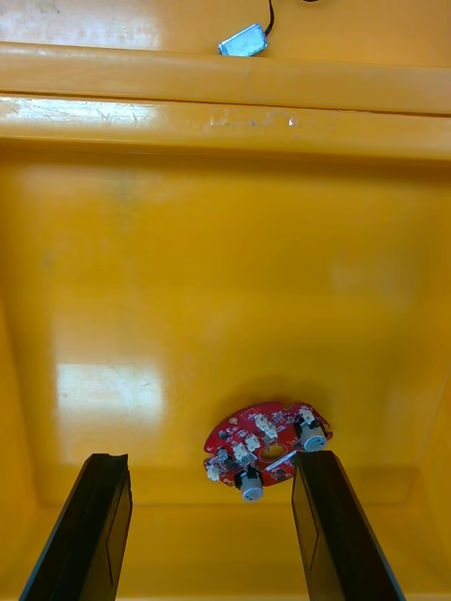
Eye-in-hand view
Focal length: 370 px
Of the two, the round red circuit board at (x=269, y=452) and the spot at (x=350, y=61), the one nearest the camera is the spot at (x=350, y=61).
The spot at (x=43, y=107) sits 5 in from the camera.
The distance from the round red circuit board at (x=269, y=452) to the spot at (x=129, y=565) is 5 in.
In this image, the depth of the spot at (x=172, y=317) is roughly 9 in.
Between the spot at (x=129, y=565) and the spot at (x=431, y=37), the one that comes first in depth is the spot at (x=431, y=37).
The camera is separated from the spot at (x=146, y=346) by 9 in.
